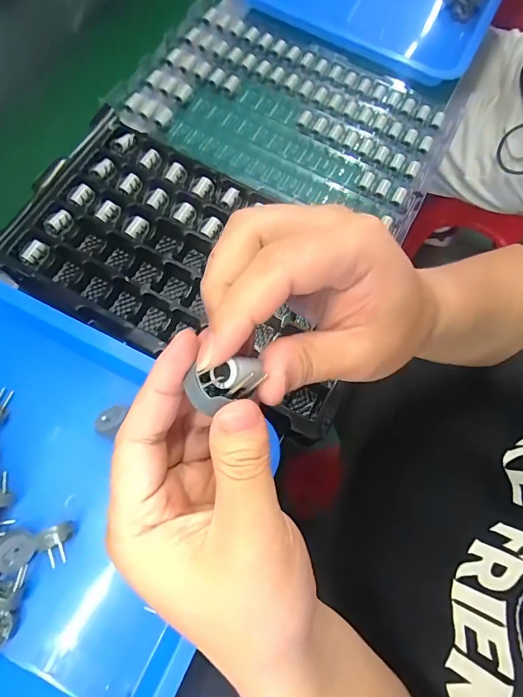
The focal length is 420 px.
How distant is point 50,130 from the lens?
1704mm

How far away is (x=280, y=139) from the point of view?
0.475 meters

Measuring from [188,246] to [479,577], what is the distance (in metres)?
0.354

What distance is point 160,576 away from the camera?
16.4 centimetres

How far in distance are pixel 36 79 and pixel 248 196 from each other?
62.41 inches

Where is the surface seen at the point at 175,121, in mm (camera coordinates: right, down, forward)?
(-99, -259, 466)

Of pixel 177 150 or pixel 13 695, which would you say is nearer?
pixel 13 695

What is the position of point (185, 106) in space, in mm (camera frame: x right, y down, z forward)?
(-89, -283, 475)

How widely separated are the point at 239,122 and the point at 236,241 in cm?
38.1

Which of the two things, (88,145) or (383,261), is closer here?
(383,261)

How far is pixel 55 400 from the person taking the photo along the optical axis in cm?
38.0

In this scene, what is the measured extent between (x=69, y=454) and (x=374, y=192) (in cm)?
40.8

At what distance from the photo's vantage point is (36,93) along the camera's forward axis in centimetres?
156.5

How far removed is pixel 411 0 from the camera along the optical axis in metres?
0.730

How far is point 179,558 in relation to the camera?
163mm

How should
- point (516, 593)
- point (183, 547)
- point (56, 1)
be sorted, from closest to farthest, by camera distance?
point (183, 547) < point (516, 593) < point (56, 1)

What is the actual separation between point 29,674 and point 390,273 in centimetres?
37.7

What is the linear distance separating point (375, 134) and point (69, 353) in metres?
0.415

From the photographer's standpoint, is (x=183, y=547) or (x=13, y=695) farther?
(x=13, y=695)

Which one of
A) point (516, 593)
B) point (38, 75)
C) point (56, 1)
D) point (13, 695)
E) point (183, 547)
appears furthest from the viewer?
point (38, 75)

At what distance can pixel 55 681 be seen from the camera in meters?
0.319

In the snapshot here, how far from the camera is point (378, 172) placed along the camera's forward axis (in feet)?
1.527

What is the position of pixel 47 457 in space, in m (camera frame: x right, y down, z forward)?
(-0.187, 0.095, 0.370)
